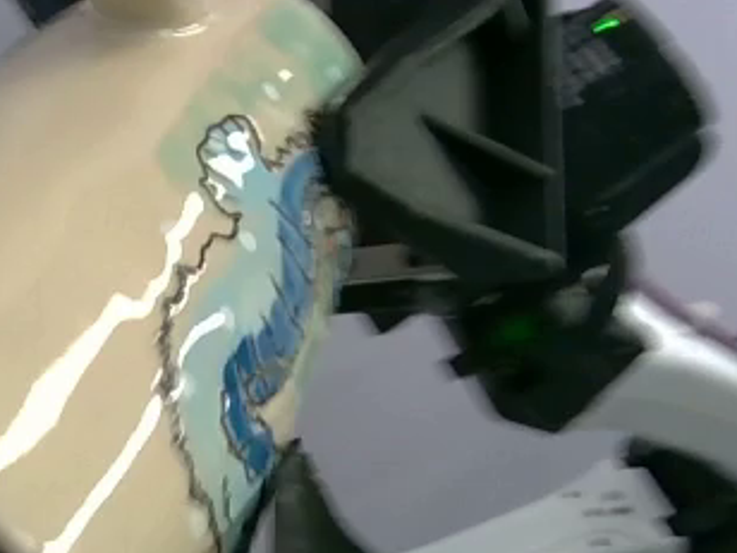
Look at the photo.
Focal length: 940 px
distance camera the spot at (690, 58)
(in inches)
29.4in.
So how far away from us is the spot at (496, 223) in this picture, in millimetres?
218mm.
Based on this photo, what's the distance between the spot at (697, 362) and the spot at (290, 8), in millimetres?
308mm.
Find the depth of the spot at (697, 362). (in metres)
0.426m.
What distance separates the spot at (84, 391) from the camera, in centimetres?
9.9cm.
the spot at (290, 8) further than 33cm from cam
No.
